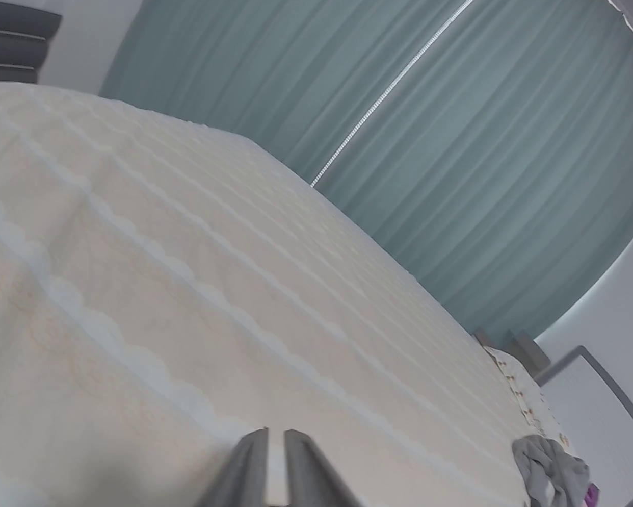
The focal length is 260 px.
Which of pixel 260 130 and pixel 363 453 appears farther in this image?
pixel 260 130

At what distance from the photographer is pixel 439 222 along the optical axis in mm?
1440

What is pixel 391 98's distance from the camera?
1327 mm

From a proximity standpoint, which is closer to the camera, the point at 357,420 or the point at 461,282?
the point at 357,420

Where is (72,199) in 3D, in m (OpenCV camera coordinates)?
(-0.173, -0.048, 0.145)

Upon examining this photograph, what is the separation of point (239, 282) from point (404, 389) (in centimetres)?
21.1

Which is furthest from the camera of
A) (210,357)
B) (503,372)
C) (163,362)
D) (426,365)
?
(503,372)

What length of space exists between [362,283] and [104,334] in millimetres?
402

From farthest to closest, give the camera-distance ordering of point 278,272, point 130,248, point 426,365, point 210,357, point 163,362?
point 426,365
point 278,272
point 130,248
point 210,357
point 163,362

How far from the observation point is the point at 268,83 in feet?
4.622

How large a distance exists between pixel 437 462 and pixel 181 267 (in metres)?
0.288

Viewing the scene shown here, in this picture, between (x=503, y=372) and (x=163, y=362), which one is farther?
(x=503, y=372)

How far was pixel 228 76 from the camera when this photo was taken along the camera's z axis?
1.435 meters

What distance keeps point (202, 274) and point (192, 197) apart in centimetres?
13.0

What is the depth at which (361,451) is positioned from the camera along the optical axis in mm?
150

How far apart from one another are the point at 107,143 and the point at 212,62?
1.651 meters

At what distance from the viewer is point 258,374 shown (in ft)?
0.480

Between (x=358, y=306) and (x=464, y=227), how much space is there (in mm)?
1347

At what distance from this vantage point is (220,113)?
1492mm

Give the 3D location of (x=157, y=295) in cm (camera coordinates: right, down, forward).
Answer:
(-9.5, 2.3, 13.9)

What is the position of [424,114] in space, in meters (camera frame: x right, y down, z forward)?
(0.580, -0.742, 1.321)

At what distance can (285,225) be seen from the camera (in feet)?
1.373

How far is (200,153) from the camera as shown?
17.30 inches
